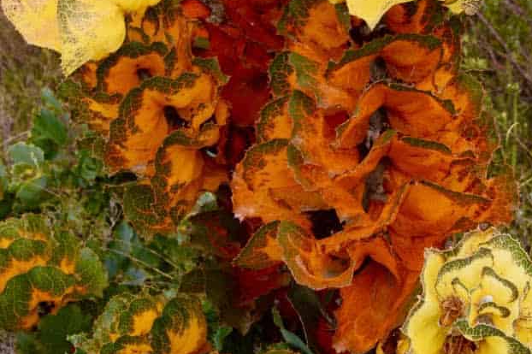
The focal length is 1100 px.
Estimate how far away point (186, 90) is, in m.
0.711
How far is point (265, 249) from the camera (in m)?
0.727
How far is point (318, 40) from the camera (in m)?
0.660
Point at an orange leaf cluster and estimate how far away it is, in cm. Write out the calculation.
Pixel: (366, 159)
Edge pixels: (351, 351), (393, 8)
Size in the image = √((393 - 351)² + (351 - 8)²) = 346 px
Actual size ≈ 21.1 cm
Distance = focal length × actual size / size in the image = 1100 × 21.1 / 346 = 67.1 cm
